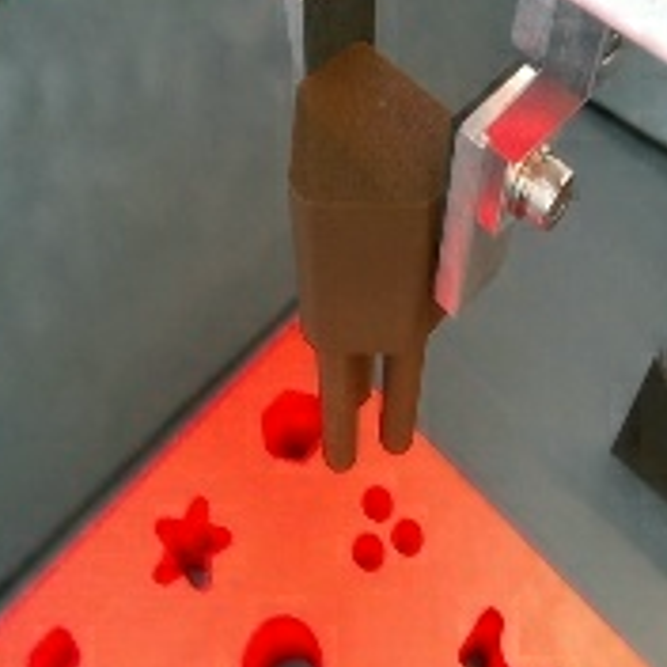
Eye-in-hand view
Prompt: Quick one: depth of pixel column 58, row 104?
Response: 35.3 cm from the camera.

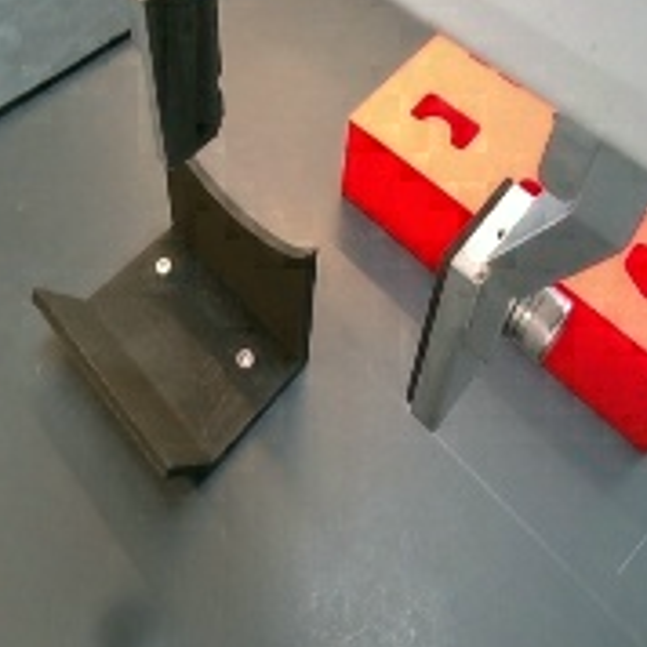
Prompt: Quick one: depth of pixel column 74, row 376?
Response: 32.7 cm from the camera.

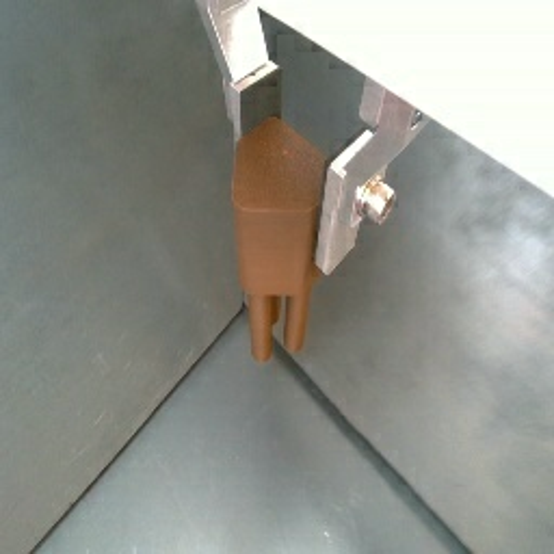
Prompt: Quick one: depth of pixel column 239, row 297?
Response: 28.4 cm from the camera.

